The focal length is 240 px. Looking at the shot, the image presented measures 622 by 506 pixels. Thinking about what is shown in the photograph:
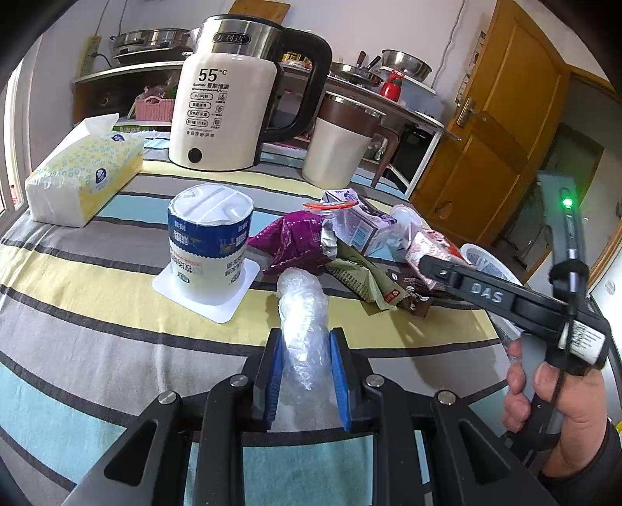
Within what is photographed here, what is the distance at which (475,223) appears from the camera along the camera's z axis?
1.242 meters

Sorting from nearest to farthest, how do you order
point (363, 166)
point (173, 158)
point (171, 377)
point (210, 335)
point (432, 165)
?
point (171, 377)
point (210, 335)
point (173, 158)
point (432, 165)
point (363, 166)

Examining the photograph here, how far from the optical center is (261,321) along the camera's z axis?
0.146 metres

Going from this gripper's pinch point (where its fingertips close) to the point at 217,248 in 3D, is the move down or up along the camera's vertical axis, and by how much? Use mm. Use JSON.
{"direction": "up", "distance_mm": 47}

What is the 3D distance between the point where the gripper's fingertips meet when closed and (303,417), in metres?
0.047

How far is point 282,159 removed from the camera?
1.232 ft

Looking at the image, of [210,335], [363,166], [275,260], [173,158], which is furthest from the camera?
[363,166]

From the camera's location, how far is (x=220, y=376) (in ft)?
0.370

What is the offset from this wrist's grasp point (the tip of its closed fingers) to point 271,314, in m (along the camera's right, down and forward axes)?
(-0.024, -0.007, 0.022)

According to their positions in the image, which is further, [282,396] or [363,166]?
[363,166]

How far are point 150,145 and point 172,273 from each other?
308 mm

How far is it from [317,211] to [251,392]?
16.3 cm

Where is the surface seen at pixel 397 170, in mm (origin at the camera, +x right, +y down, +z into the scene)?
(482, -548, 1149)

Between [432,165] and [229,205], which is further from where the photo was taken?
[432,165]

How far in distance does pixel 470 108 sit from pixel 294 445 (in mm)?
1376

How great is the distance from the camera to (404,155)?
3.698ft

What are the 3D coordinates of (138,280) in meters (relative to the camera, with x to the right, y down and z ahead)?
(-0.117, 0.006, 0.134)

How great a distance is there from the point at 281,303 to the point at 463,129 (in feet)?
4.289

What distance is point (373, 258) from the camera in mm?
237

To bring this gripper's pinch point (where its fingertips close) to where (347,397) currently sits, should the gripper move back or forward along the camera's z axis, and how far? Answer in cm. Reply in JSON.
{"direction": "back", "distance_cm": 6.2}

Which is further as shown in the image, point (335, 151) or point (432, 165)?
point (432, 165)

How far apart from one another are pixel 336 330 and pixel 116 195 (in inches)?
10.06

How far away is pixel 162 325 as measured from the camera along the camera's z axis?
0.120 meters

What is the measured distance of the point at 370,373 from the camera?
0.081 m

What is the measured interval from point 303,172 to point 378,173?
11.0 cm

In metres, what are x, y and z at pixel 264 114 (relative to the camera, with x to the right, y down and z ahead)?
(-0.059, -0.214, 0.271)

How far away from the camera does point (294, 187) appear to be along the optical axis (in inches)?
11.95
